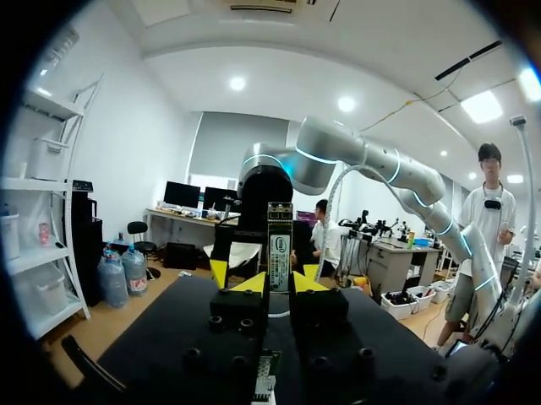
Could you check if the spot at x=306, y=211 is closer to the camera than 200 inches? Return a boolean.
True

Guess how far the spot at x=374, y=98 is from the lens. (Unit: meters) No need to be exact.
About 1.68 meters.

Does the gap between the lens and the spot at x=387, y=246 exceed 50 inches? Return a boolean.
True

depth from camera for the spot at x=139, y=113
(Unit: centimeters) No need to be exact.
About 145 centimeters.

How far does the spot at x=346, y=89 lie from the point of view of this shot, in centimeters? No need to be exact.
About 168 centimeters.

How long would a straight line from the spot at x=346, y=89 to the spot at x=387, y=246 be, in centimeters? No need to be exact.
About 191 centimeters.

